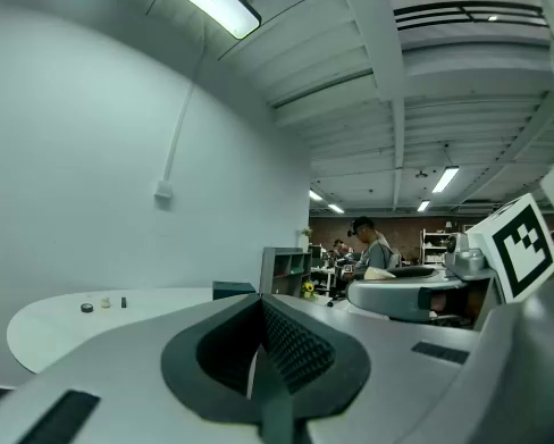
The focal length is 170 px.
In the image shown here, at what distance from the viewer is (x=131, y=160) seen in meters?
0.700

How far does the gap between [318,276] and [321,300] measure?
7.283 ft

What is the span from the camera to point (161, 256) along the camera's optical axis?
0.877m

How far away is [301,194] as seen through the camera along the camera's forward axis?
2301mm

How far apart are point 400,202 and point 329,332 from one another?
236.74 inches

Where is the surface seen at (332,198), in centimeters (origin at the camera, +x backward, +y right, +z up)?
(-489.0, 160.4, 67.7)

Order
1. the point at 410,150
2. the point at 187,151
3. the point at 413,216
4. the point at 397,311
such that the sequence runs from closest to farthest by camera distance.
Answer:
1. the point at 397,311
2. the point at 187,151
3. the point at 410,150
4. the point at 413,216

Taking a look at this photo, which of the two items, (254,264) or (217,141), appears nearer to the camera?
(217,141)

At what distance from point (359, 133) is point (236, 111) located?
5.688 ft

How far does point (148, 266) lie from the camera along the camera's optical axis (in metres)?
0.808

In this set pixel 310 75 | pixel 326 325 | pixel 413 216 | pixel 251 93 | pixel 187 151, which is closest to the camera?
pixel 326 325

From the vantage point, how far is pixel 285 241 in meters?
1.977

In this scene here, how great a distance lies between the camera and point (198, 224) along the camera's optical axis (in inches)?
42.38

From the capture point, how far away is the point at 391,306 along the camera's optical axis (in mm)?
133

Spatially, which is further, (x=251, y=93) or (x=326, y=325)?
(x=251, y=93)

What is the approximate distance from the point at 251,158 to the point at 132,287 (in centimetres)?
134.6

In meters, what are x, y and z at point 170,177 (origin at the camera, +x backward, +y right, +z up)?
(-0.904, -0.644, 0.265)

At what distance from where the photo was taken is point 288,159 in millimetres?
2035

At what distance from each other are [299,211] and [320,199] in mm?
2500

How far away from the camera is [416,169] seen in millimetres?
2655

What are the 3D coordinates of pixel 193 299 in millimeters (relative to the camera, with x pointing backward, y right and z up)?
(-844, -449, -435)

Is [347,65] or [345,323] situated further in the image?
[347,65]

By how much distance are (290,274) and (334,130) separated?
6.411 ft
